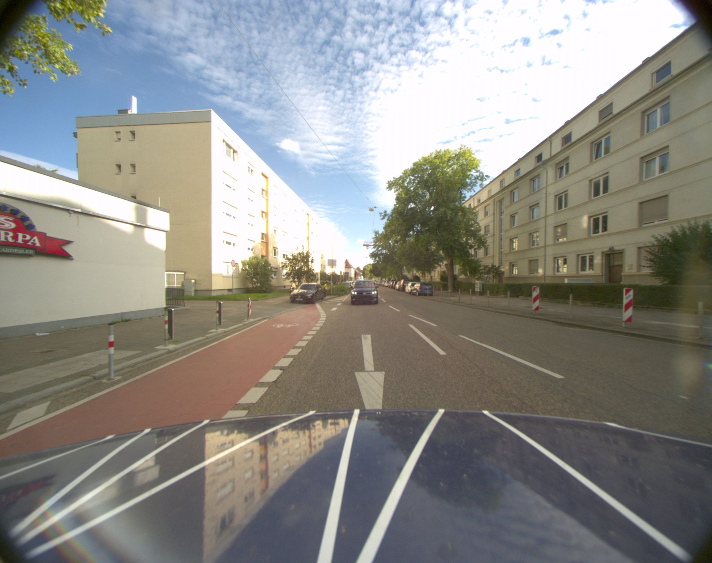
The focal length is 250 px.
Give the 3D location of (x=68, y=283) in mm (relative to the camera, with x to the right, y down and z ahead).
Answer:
(-8471, -31, 7339)

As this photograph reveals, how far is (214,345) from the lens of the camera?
6.92m

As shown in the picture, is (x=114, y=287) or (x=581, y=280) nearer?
(x=114, y=287)

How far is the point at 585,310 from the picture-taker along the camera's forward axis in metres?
12.5

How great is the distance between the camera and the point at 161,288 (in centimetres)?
1034

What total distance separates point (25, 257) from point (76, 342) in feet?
7.99

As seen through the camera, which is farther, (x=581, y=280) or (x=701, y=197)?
(x=581, y=280)

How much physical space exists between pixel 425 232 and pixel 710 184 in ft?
65.1

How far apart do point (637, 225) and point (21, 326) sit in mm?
29963

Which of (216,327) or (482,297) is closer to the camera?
(216,327)

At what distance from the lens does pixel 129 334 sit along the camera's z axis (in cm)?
768

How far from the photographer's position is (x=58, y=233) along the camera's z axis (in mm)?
7089

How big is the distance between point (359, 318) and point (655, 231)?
1993cm

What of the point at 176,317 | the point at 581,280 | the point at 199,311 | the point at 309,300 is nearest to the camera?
the point at 176,317

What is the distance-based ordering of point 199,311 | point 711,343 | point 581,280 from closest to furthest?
1. point 711,343
2. point 199,311
3. point 581,280

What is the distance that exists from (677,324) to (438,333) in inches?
337

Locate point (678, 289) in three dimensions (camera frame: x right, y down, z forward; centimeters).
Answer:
(1326, 21, 1031)

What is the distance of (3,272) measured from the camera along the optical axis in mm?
6091

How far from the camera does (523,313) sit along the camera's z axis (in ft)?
34.9

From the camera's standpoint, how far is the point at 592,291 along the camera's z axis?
522 inches

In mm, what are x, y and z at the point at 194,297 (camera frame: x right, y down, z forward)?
(-13603, 1060, 20889)

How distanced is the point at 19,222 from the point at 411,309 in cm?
1465

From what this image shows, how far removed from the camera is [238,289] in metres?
25.1
